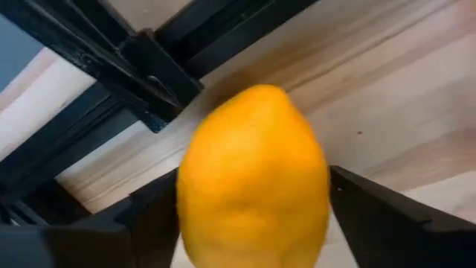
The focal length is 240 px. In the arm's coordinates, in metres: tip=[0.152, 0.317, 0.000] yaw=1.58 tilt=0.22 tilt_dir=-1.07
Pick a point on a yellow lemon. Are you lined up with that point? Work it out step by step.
Yellow lemon: at (253, 179)
Where the gripper would land: (261, 178)
Gap right in the image ≈ 0.000 m
Gap up in the image ≈ 0.025 m
Image right, in the arm's axes = (cos(yaw), sin(yaw)) = (cos(1.58), sin(1.58)) = (-0.009, 1.000)
Image up, in the arm's axes = (-sin(yaw), cos(yaw)) = (-1.000, -0.009)
Move = gap right × image right + gap up × image up = 0.000 × (-0.009, 1.000) + 0.025 × (-1.000, -0.009) = (-0.025, 0.000) m
Goal = tip + move = (0.152, 0.317) + (-0.025, 0.000) = (0.127, 0.317) m
Length of the move = √((-0.025)² + 0.000²) = 0.025 m
Lined up (within 0.02 m)? 0.025 ≥ 0.02, so no
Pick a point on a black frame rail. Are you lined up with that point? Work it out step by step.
Black frame rail: at (127, 59)
Where the gripper would land: (261, 178)
Gap right in the image ≈ -0.039 m
Gap up in the image ≈ 0.054 m
Image right, in the arm's axes = (cos(yaw), sin(yaw)) = (cos(1.58), sin(1.58)) = (-0.009, 1.000)
Image up, in the arm's axes = (-sin(yaw), cos(yaw)) = (-1.000, -0.009)
Move = gap right × image right + gap up × image up = -0.039 × (-0.009, 1.000) + 0.054 × (-1.000, -0.009) = (-0.054, -0.039) m
Goal = tip + move = (0.152, 0.317) + (-0.054, -0.039) = (0.098, 0.278) m
Length of the move = √((-0.054)² + (-0.039)²) = 0.067 m
Lined up (within 0.02 m)? 0.067 ≥ 0.02, so no
